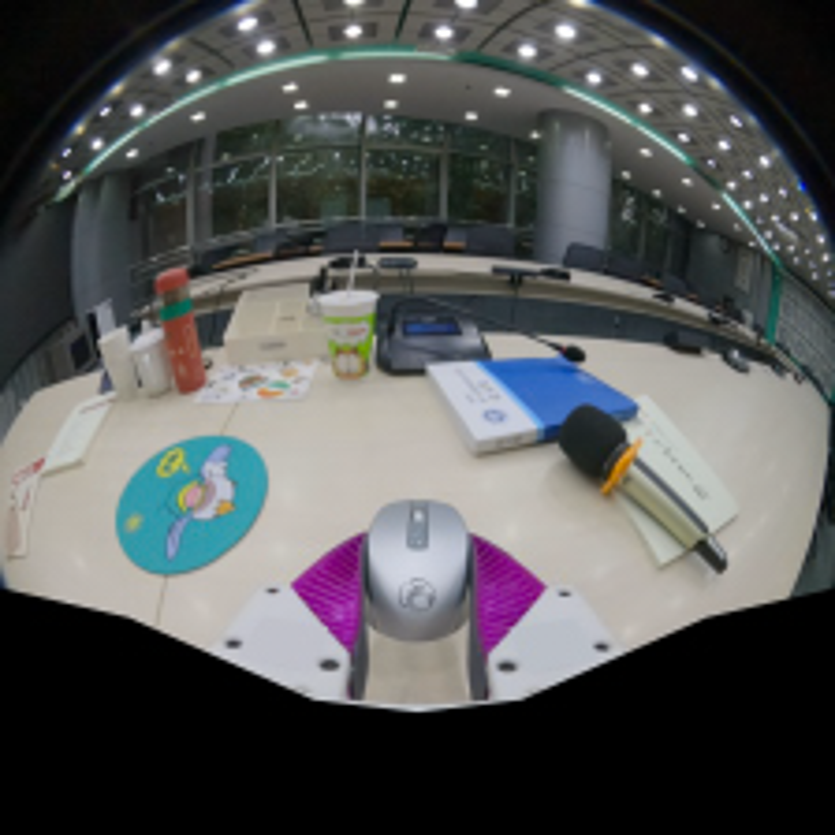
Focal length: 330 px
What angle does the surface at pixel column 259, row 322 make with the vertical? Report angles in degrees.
58
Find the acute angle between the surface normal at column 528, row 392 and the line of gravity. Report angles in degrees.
2
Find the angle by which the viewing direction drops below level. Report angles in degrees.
34
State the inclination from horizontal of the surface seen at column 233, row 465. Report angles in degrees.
0
